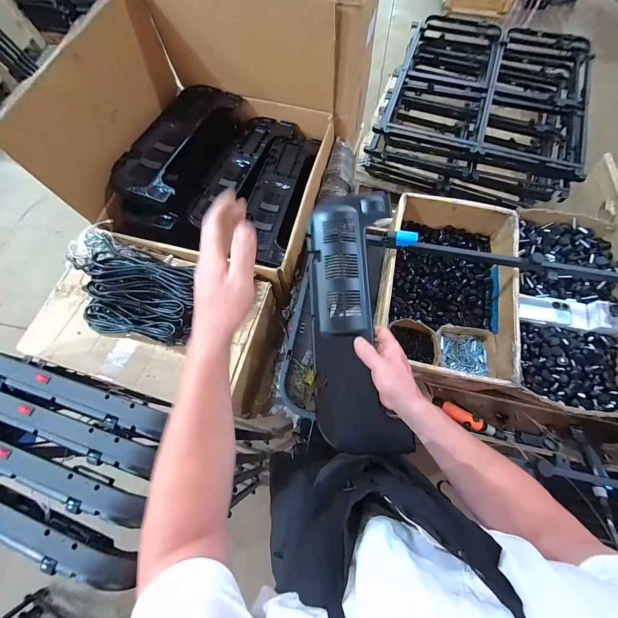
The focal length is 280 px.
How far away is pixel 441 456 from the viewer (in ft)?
1.394

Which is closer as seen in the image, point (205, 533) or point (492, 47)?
point (205, 533)

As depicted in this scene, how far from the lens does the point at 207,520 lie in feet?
1.052

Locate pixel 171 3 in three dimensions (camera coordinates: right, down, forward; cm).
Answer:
(-34.8, -77.5, 70.1)

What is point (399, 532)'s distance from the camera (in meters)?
0.324

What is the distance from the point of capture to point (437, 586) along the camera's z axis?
0.828 feet

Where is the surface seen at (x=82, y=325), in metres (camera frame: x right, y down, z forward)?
(-0.563, 0.041, 0.686)

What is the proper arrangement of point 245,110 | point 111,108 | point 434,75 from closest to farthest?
1. point 111,108
2. point 245,110
3. point 434,75

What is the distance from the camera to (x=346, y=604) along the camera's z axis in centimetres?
24.3

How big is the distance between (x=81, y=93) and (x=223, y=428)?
0.807 metres

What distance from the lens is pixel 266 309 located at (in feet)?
2.339

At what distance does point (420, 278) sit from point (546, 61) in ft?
7.146

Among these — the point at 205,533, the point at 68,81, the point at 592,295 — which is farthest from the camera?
the point at 592,295

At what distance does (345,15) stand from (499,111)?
5.835ft

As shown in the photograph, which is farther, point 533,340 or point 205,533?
point 533,340

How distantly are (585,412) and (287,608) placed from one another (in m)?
0.785

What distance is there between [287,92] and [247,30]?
0.170 m

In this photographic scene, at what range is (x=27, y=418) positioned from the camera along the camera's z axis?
47.9 cm

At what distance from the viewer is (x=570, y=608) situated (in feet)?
0.713

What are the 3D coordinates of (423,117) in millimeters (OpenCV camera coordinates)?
(764, -1279, 1847)

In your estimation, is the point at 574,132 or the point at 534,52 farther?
the point at 534,52

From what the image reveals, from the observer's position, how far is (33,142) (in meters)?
0.562

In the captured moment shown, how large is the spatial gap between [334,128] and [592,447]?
3.827 ft
